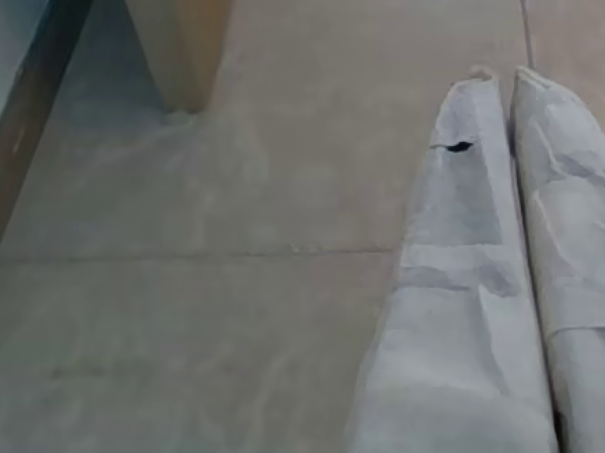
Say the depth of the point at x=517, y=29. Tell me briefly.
About 1136 millimeters.

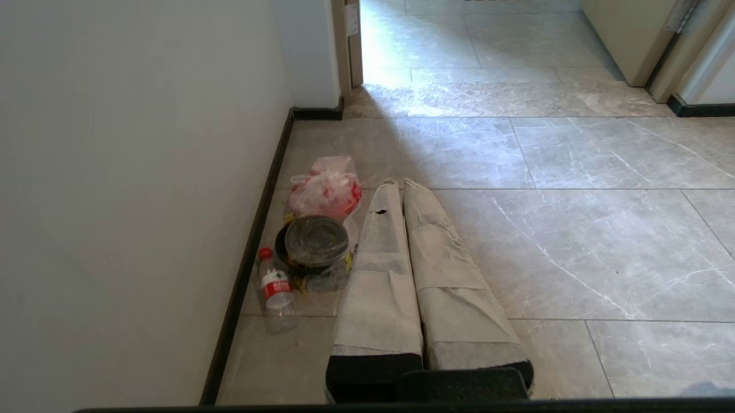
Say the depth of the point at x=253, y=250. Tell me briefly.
About 952 millimeters.

